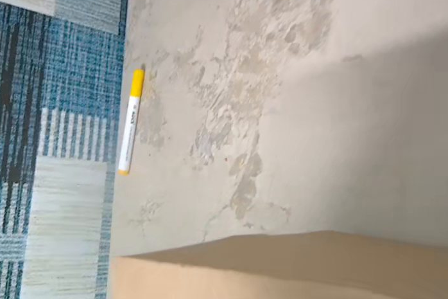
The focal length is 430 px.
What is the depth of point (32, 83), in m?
0.680
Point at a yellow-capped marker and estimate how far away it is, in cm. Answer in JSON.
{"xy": [136, 83], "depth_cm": 61.1}
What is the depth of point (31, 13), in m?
0.694
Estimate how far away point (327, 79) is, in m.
0.325
